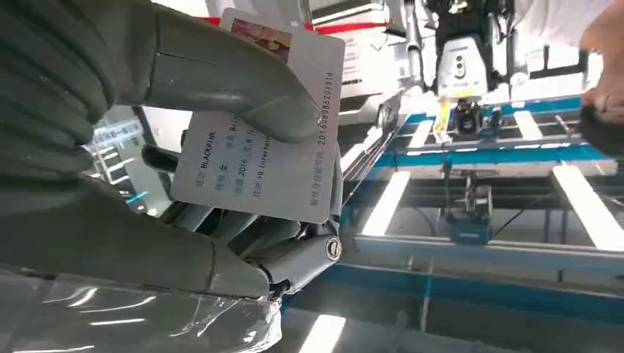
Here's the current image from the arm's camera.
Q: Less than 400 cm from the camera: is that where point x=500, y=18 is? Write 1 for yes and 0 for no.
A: 1
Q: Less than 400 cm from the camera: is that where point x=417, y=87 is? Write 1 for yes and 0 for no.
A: 1
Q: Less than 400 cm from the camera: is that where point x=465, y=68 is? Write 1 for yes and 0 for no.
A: 1
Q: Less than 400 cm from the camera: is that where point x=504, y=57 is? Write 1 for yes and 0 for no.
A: 1
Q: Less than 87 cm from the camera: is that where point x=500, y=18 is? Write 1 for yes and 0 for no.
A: 0
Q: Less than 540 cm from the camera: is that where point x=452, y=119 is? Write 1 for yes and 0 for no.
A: 1
